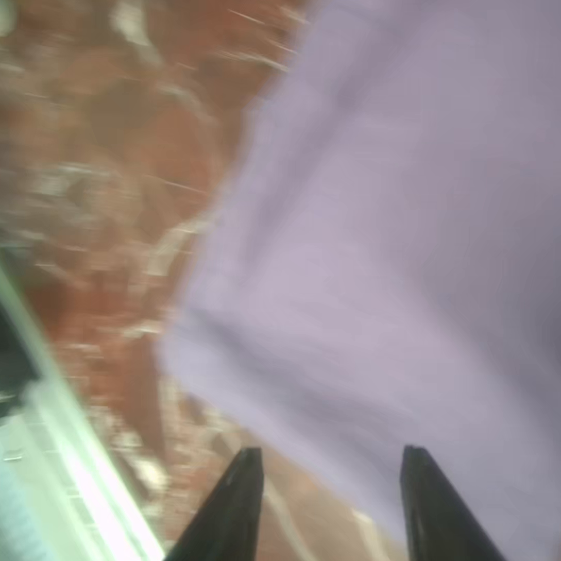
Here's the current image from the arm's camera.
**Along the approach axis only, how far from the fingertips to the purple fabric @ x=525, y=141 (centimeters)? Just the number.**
13.3

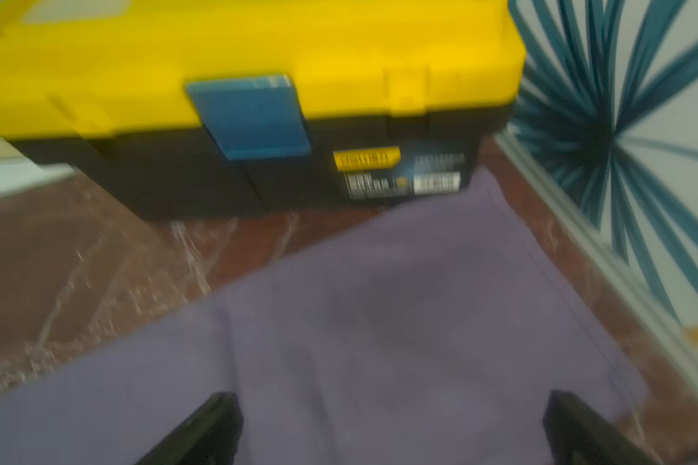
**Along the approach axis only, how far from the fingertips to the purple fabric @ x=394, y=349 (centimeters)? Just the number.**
13.5

